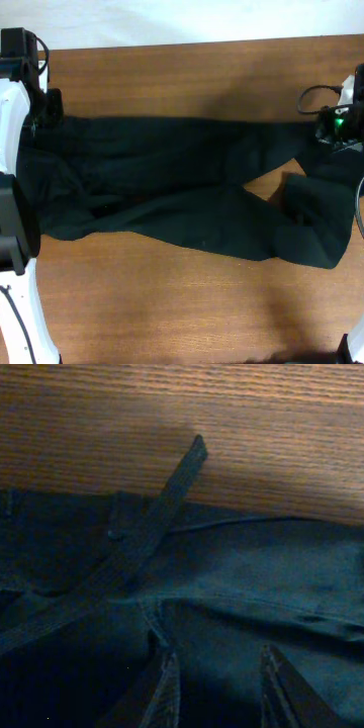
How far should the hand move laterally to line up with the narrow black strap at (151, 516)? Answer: 25 millimeters left
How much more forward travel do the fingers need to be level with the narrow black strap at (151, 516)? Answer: 44 millimeters
